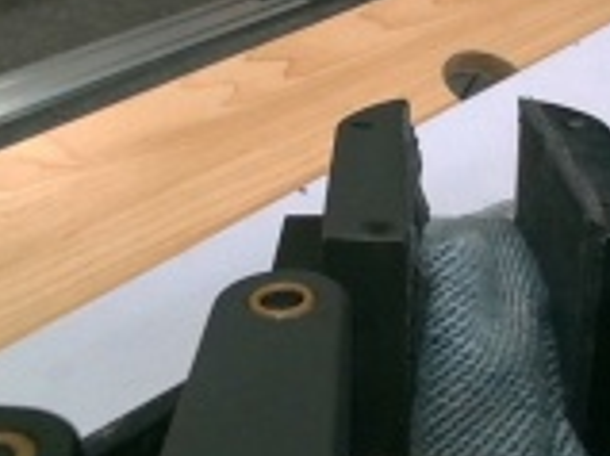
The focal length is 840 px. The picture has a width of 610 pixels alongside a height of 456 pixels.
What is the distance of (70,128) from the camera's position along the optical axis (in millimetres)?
395

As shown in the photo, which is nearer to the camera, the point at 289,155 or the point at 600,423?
the point at 600,423

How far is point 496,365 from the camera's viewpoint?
8.8 cm

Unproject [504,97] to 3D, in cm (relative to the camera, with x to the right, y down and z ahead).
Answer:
(10.3, -6.7, 41.6)

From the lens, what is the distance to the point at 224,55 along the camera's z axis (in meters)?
1.395

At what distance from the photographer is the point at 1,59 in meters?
1.349

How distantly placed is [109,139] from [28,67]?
0.995 metres

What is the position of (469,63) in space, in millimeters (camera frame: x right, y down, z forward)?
(94, -94, 462)

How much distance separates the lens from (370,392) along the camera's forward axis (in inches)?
3.27

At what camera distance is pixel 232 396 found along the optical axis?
64mm

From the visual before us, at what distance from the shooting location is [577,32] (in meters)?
0.494

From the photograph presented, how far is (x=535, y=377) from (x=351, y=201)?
27 millimetres

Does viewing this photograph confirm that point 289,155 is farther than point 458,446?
Yes

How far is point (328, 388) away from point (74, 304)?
290mm

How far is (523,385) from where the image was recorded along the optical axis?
0.087m

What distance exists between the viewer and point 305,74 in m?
0.438

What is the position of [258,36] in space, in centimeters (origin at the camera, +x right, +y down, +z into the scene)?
(-7.7, -33.3, 143.6)

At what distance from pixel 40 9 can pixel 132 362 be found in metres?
1.264

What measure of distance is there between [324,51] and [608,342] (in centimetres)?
38.8

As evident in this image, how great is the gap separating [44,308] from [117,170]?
0.246 ft

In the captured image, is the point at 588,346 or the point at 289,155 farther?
the point at 289,155
